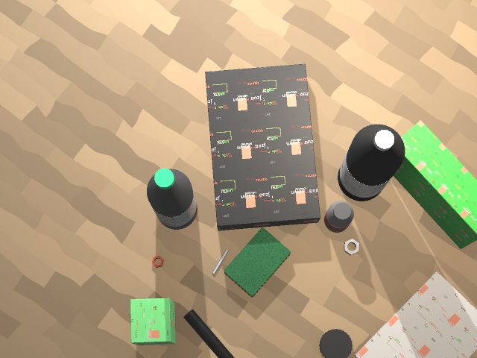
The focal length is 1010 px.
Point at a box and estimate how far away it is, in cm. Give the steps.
Pixel: (153, 321)
Endpoints: (152, 298), (153, 344)
Size in the image = √((153 − 152)² + (344 − 298)²) = 46 px
Actual size ≈ 7.5 cm
Distance from the camera = focal length × actual size / size in the image = 1010 × 7.5 / 46 = 164.7 cm
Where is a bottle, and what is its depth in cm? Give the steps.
Pixel: (172, 198)
Endpoints: (152, 208), (192, 188)
Size in the image = √((192 − 152)² + (208 − 188)²) = 45 px
Actual size ≈ 7.2 cm
Distance from the camera = focal length × actual size / size in the image = 1010 × 7.2 / 45 = 161.6 cm
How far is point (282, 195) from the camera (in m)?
1.797
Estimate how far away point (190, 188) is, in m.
1.663
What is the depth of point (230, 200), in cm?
179.6
